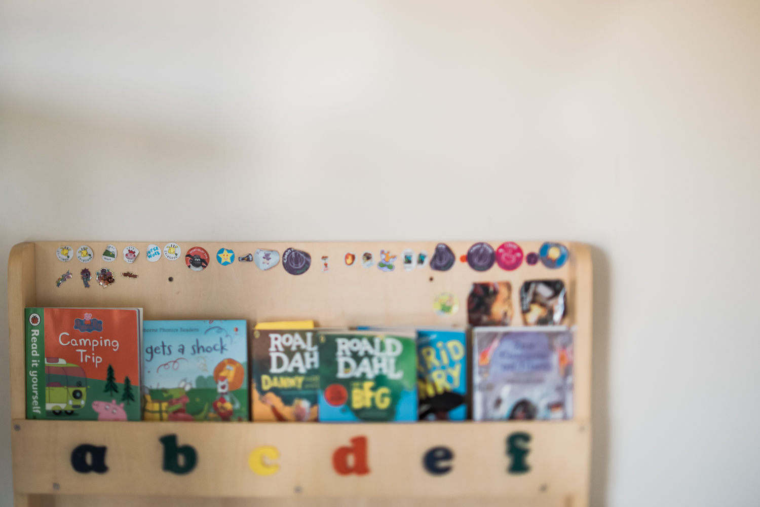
depth of the green book cover @ <368, 376>
Options: 154 cm | 106 cm | 73 cm
73 cm

Any idea how far the green book cover @ <368, 376> is from the ladybird book @ <83, 362>?
Options: 27 cm | 39 cm | 18 cm | 12 cm
39 cm

Determine whether the ladybird book @ <83, 362> is positioned at a distance of less than 170 cm from the camera.
Options: No | Yes
Yes

Let me check the distance from point <697, 389> to point <25, 411>.
Options: 94 cm | 33 cm | 56 cm | 19 cm
94 cm

Can you tell how far point <25, 411> is from the camera?
Options: 241 cm | 432 cm | 75 cm | 135 cm
75 cm

